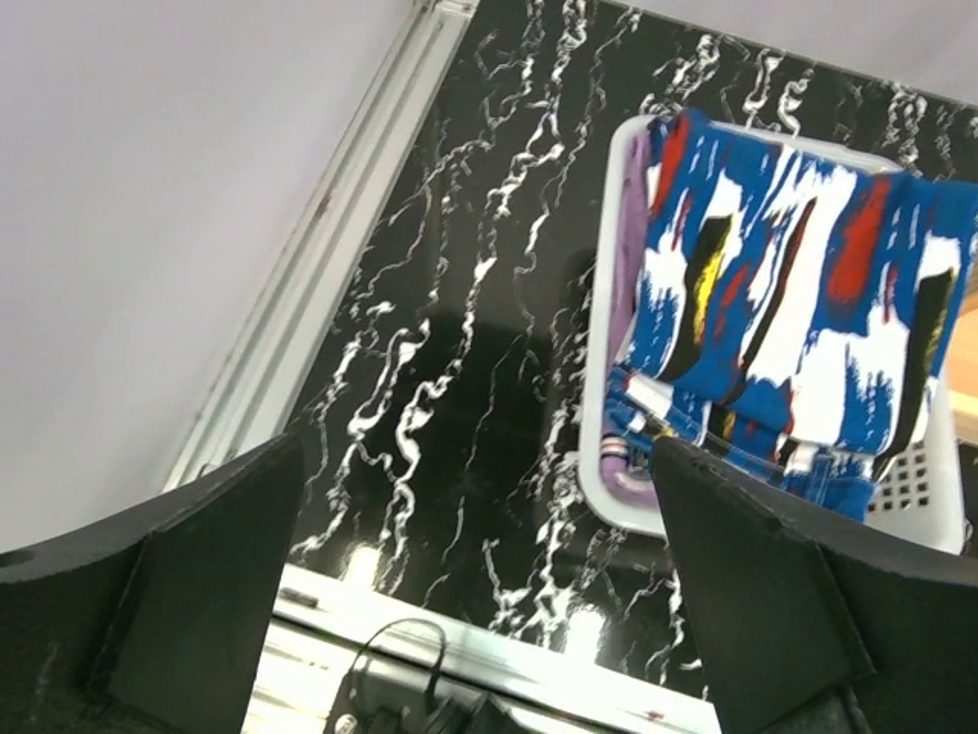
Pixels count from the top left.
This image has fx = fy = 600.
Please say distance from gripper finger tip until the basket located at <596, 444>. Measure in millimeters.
265 mm
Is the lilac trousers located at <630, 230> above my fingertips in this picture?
yes
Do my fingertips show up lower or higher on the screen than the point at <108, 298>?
lower
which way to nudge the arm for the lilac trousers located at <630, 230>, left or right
right
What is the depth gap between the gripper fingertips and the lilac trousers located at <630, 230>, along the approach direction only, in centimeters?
32.1 cm
